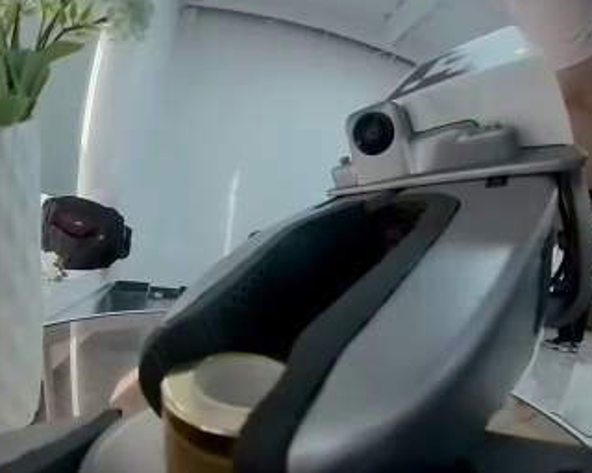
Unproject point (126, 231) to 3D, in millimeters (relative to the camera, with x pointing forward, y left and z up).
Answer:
(1024, 698, 35)

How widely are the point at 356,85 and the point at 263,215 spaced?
167.3 cm

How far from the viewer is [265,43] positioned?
8.185 feet

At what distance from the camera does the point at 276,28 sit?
2.53m

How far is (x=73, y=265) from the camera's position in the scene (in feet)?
2.78

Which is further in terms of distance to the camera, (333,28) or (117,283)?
(333,28)

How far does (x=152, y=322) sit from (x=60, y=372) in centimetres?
15.8

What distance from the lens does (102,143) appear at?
3.752ft

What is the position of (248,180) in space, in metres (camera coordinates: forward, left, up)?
(2.476, 0.407, 0.511)

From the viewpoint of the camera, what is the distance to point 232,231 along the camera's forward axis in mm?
2437

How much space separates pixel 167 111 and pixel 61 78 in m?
1.45

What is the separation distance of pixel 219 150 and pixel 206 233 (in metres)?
0.75

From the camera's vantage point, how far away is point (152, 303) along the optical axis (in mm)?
1929

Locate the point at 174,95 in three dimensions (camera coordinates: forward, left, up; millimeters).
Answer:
(2208, 999, 1290)

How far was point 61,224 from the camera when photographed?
80.3 centimetres

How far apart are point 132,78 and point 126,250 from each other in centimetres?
90.8

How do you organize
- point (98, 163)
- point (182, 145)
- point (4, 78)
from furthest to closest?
point (182, 145), point (98, 163), point (4, 78)

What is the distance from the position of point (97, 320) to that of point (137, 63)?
1.48 m

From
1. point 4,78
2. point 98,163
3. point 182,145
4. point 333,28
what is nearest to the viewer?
point 4,78

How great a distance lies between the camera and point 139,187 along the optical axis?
5.318 feet

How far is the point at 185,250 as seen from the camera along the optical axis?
7.515 feet

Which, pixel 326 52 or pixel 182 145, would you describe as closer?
pixel 182 145
